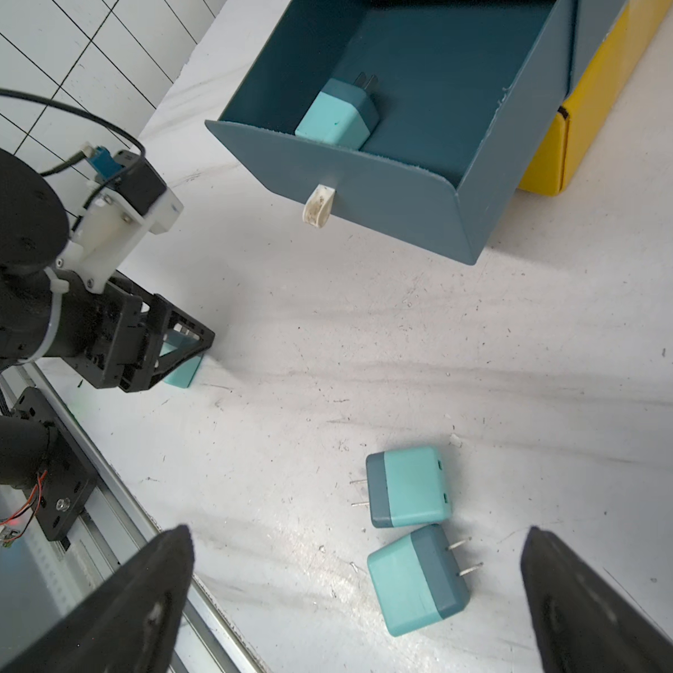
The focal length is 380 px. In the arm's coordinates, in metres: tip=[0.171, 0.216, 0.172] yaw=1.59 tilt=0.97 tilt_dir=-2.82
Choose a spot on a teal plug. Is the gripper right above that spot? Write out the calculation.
Teal plug: at (417, 576)
Where the gripper would land: (465, 539)
Gap right in the picture ≈ -0.023 m
Gap up in the picture ≈ -0.017 m
Picture right, in the arm's axes = (cos(yaw), sin(yaw)) = (cos(1.59), sin(1.59)) = (-0.019, 1.000)
Picture up, in the arm's axes = (-sin(yaw), cos(yaw)) = (-1.000, -0.019)
Move = gap right · picture right + gap up · picture up = -0.023 · (-0.019, 1.000) + (-0.017) · (-1.000, -0.019) = (0.017, -0.023) m
Target = tip + move = (0.171, 0.216) + (0.017, -0.023) = (0.188, 0.193) m
Distance to move = √(0.017² + (-0.023)²) = 0.029 m
Lined up (within 0.02 m)? 0.029 ≥ 0.02, so no
